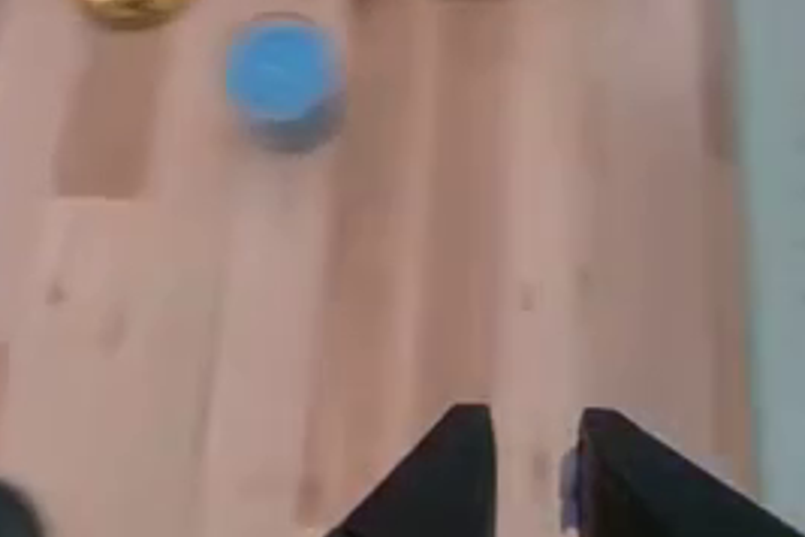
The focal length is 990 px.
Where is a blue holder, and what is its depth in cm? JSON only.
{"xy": [278, 70], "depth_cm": 43.9}
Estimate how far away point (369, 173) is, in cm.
45.9
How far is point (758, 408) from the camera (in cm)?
26.3
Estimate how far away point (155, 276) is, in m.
0.445
